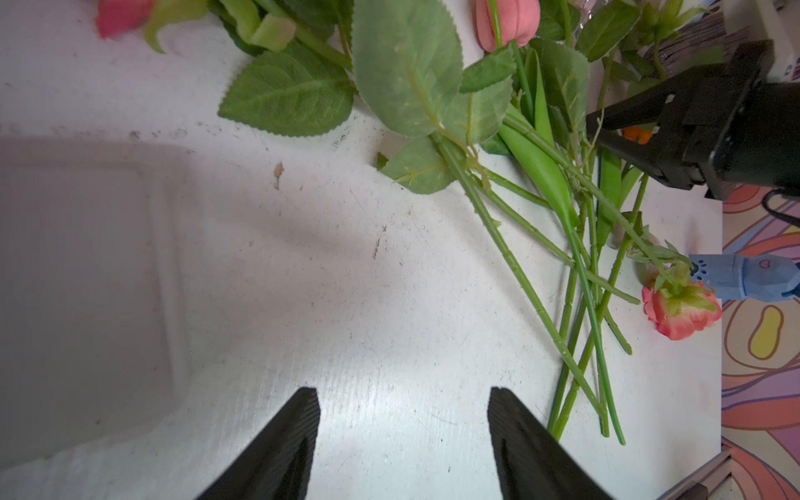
(1) Move the jaws to point at the green stem located at (446, 146): how far each way?
A: left: 0.8in / up: 2.7in
B: left: 0.8in / down: 2.7in
C: right: 0.8in / down: 2.7in
D: right: 0.8in / up: 2.7in
Solution: D
(2) How far past the fingertips, in the pointing direction, is the green stem located at (446, 146)?
A: 13.5in
B: 28.9in
C: 6.3in
D: 3.0in
Solution: D
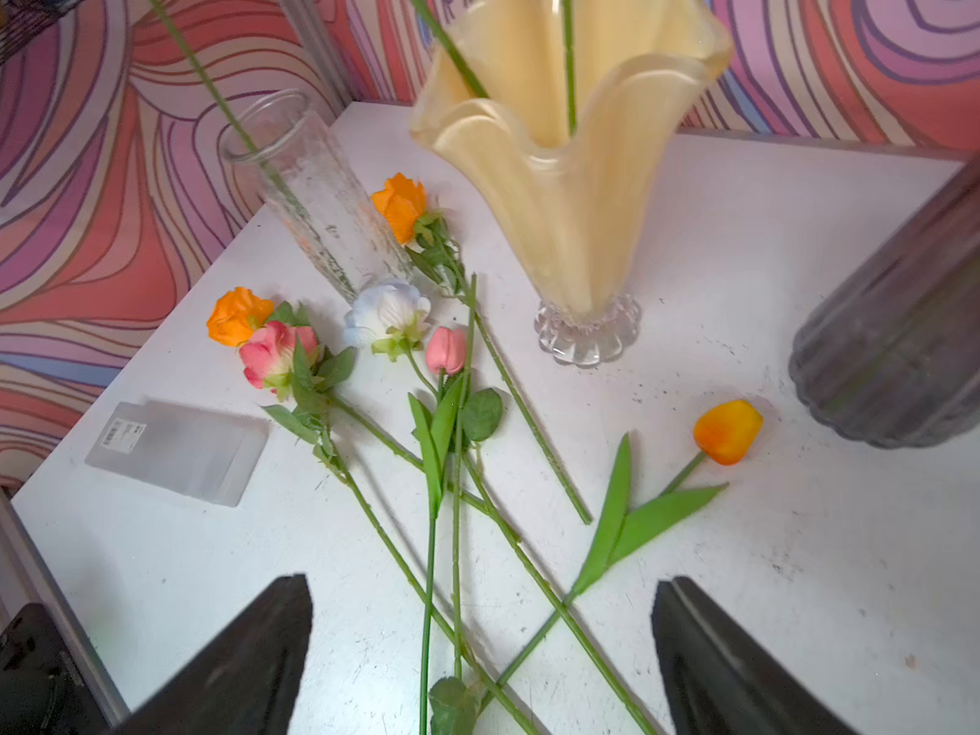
(3) How far past the fingertips, in the pointing direction, is the white flower located at (389, 312)?
A: 11.9in
B: 8.1in
C: 17.5in
Solution: A
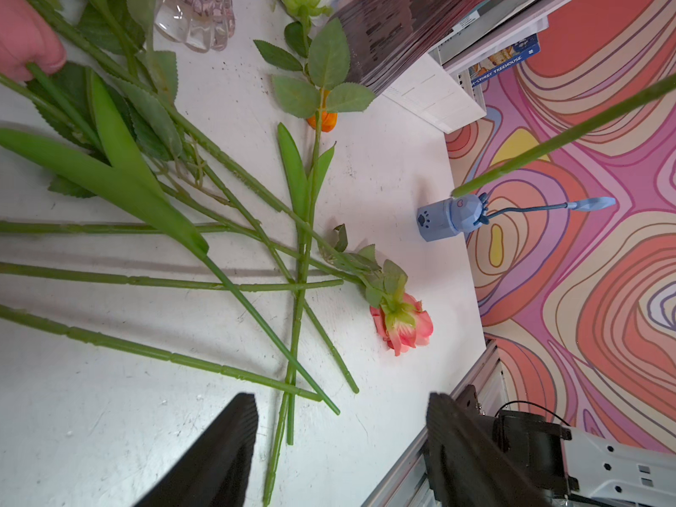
(4) How far past the fingertips, in the pointing direction, is the green stem located at (106, 342)?
A: 5.0in
B: 21.6in
C: 10.4in
D: 2.4in
Solution: D
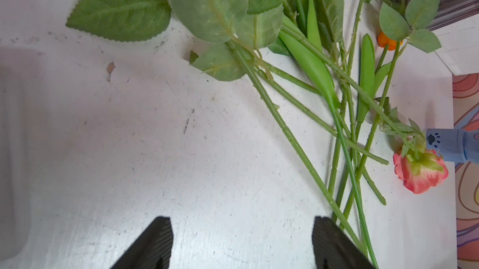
(5) How far past the fingertips, in the pointing direction, is the green stem located at (240, 58)?
A: 2.1in
B: 4.9in
C: 3.2in
Solution: C
